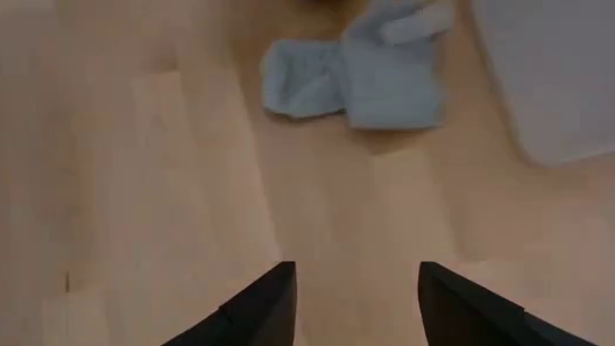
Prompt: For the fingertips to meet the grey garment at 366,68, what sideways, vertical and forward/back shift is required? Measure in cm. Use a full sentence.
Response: To touch the grey garment at 366,68, the robot must shift its gripper 2.3 centimeters right, 5.7 centimeters up and 21.0 centimeters forward.

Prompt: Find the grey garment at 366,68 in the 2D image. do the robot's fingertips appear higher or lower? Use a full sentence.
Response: In the 2D image, the robot's fingertips appear lower than the grey garment at 366,68.

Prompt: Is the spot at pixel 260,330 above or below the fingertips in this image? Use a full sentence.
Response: In the image, the spot at pixel 260,330 is below the fingertips.

